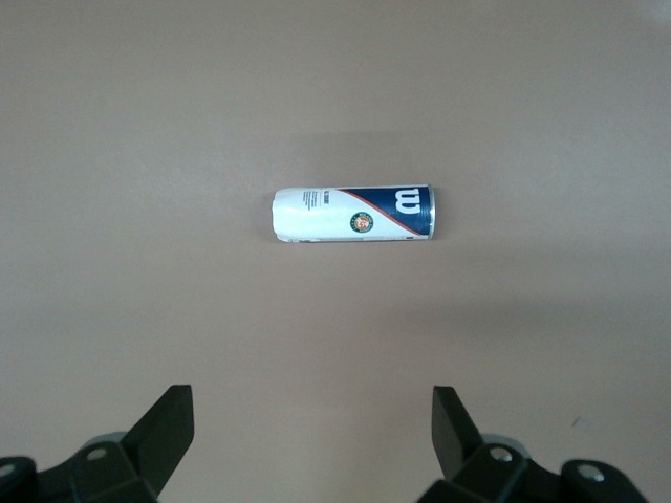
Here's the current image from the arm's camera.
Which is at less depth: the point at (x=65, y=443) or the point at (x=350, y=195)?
the point at (x=350, y=195)
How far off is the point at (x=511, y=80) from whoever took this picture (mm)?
566 mm
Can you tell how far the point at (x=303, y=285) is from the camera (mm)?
610 mm
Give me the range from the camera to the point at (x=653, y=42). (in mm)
553 mm
